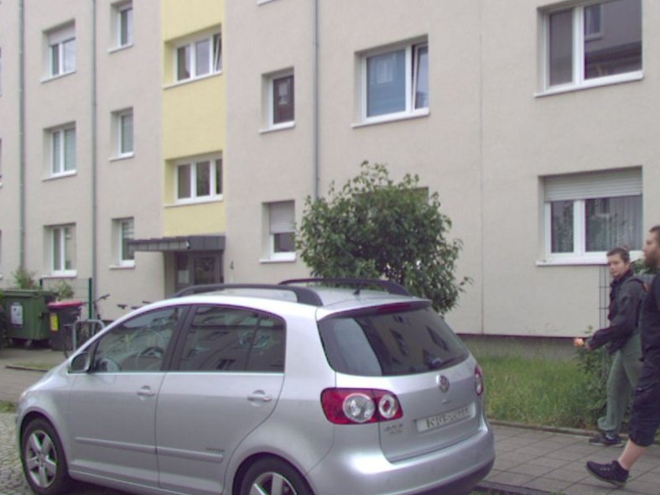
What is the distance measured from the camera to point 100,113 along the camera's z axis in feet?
72.9

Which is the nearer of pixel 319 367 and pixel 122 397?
pixel 319 367

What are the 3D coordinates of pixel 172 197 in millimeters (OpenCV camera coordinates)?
(-3832, -1181, 20494)

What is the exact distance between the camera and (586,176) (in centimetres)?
1333

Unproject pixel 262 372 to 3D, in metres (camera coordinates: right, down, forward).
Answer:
(-0.40, 0.72, 4.94)

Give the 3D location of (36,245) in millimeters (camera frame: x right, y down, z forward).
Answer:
(-8437, -40, 24260)

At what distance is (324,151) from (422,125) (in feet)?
7.86

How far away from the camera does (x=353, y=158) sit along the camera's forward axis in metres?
16.3

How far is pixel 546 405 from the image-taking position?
815cm

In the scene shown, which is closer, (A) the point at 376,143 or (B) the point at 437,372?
(B) the point at 437,372

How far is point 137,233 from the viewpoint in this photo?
21.0 meters

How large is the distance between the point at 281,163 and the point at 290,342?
12964 millimetres

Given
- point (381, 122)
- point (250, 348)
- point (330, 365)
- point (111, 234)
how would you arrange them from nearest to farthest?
point (330, 365) < point (250, 348) < point (381, 122) < point (111, 234)

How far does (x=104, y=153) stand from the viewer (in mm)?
22042

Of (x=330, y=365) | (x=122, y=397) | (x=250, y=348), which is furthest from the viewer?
(x=122, y=397)

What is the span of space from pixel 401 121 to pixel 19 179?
14.0m

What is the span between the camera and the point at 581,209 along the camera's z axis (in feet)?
44.0

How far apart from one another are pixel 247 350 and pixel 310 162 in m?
12.3

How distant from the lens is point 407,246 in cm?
1197

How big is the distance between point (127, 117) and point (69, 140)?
2811 millimetres

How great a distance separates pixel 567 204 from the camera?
13.9m

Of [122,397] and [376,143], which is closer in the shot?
[122,397]

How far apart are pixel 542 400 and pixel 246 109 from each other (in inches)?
460
